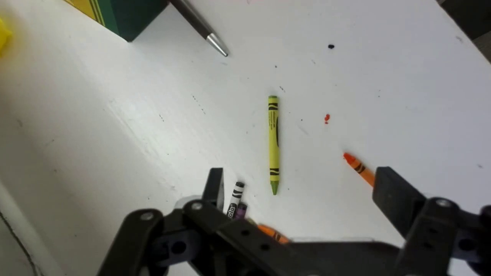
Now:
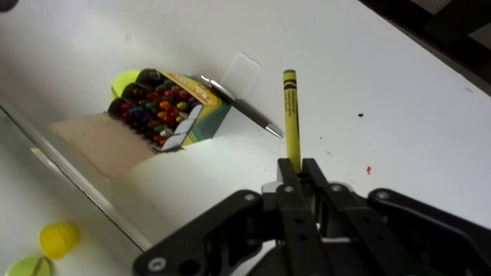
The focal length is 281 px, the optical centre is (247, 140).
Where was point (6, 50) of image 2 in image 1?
out of view
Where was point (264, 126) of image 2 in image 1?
[205, 35]
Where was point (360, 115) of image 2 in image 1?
[331, 46]
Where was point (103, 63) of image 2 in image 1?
out of view
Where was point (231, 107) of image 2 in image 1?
[169, 4]
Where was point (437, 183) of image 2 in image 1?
[405, 149]
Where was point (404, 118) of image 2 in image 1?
[381, 60]
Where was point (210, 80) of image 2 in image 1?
out of view
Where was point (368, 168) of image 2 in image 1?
[326, 117]
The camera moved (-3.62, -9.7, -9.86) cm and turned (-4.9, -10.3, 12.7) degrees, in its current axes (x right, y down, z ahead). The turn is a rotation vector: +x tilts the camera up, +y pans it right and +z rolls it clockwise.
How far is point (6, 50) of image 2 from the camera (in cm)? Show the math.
Match in image 1: out of view, so can't triangulate
Depth by eye ≈ 47.1 cm
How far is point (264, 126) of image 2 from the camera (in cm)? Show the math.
Match in image 1: (205, 35)
Lens distortion: small
Without the rotation = (205, 35) rotated by (4.9, 10.3, -12.7) degrees = (230, 16)
Disparity in y = 16 − 126 = -110 px
Pixels from centre = 16 − 140 = -124 px
Depth = (focal length × move down − pixels from centre × move ahead) / disparity = (281 × (-9.7) − (-124) × (-9.86)) / (-110) = (-2725.7 − 1222.64) / (-110) = -3948.34 / (-110) = 35.9 cm
